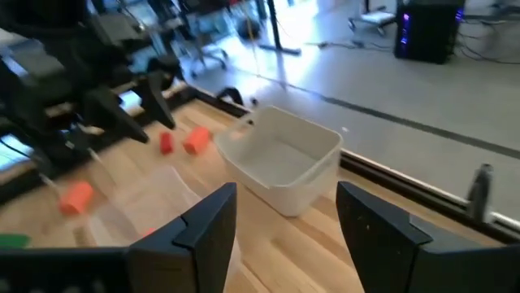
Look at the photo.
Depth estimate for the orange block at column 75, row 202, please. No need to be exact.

50 centimeters.

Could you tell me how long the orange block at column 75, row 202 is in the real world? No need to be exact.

6 centimeters.

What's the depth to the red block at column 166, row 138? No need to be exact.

63 centimeters.

